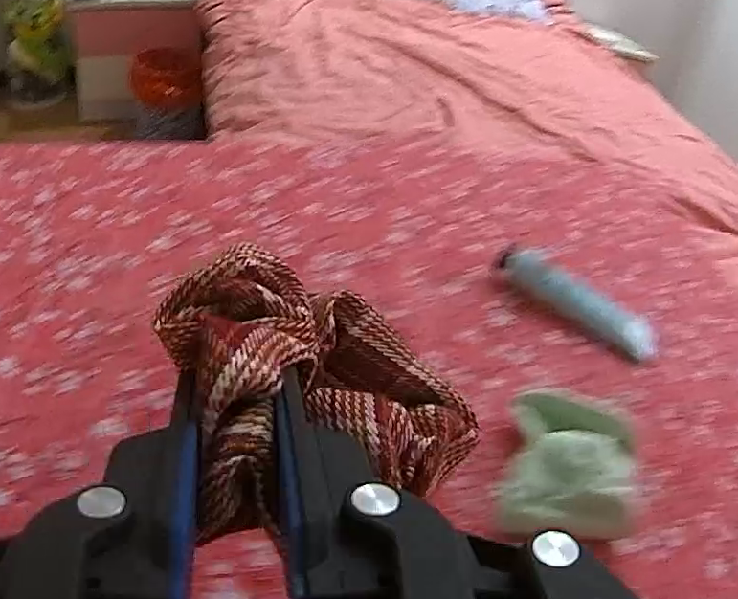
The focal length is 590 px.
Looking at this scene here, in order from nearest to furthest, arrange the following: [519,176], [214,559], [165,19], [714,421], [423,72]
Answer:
[214,559]
[714,421]
[519,176]
[423,72]
[165,19]

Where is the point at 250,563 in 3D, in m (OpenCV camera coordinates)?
(-0.040, 0.098, 0.200)

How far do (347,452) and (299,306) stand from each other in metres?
0.049

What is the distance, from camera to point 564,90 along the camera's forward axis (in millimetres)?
1477

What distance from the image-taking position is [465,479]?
0.249m

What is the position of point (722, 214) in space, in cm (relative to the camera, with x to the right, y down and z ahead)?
(79.3, -16.1, 112.3)

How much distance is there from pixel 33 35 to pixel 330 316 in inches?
80.56

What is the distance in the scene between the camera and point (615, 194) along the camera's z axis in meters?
0.489

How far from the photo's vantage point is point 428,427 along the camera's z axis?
135mm

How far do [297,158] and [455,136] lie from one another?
28.95 inches

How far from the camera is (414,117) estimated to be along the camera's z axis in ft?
3.656

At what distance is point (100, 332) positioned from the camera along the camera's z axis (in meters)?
0.263

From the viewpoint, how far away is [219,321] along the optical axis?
12.7 centimetres

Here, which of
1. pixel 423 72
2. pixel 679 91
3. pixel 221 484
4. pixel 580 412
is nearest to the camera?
pixel 221 484

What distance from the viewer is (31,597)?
53mm

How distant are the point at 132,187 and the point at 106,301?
10.9cm

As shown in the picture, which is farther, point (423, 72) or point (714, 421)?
point (423, 72)

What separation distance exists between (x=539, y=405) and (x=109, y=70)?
1.818 m

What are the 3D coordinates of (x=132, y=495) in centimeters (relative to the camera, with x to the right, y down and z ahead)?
(-3.3, 2.9, 7.6)

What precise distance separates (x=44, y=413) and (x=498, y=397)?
0.212 meters

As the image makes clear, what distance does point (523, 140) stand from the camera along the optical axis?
3.803 ft

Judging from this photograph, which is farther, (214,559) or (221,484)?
(214,559)

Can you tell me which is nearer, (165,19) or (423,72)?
(423,72)
